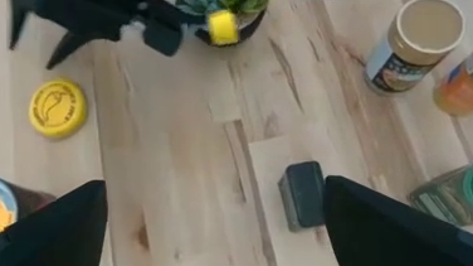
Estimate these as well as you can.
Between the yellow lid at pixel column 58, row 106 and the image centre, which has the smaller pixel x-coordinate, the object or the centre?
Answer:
the object
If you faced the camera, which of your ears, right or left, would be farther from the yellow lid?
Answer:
left
